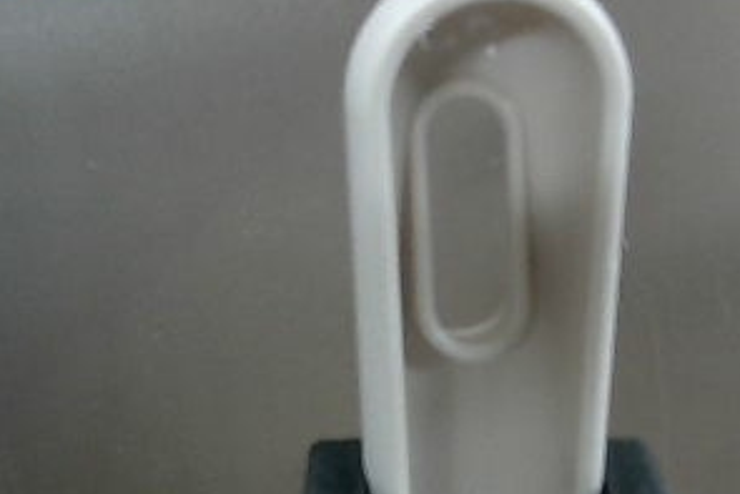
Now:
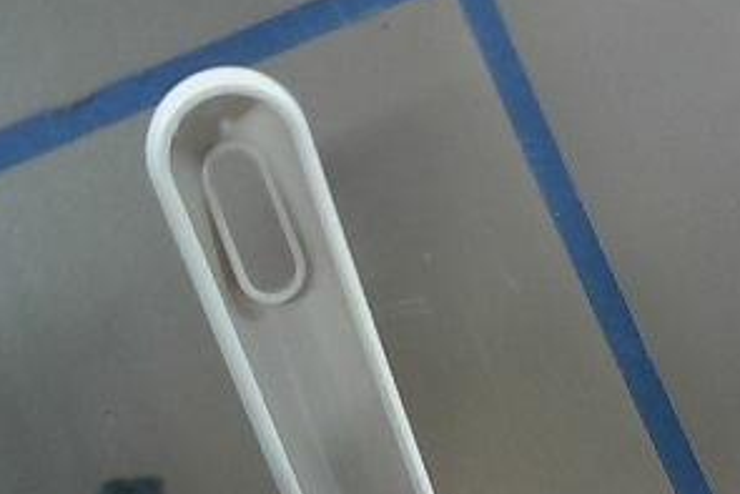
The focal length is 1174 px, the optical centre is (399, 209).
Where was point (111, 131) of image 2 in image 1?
out of view
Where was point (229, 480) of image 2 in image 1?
[287, 457]
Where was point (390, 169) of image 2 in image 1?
hidden
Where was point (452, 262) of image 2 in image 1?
[653, 258]
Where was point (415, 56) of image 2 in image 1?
out of view
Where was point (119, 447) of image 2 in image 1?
[158, 375]
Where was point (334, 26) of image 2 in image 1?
out of view
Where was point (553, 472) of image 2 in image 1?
out of view
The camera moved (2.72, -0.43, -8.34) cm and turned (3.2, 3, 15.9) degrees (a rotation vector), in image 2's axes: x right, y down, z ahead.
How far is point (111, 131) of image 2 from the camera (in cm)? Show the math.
Match in image 1: out of view, so can't triangulate
Depth ≈ 31.2 cm
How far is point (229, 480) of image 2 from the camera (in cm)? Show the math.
Match in image 1: (287, 457)
Lens distortion: small
With the camera's turn undone = (287, 457) rotated by (-3.2, -3, -15.9) degrees = (306, 557)
Shift in x = 306 − 229 = 77 px
Pixels from centre = 306 − 399 = -93 px
Depth = (focal length × move right − pixels from centre × move ahead) ÷ shift = (1174 × 2.72 − (-93) × (-8.34)) ÷ 77 = (3193.28 − 775.62) ÷ 77 = 2417.66 ÷ 77 = 31.4 cm
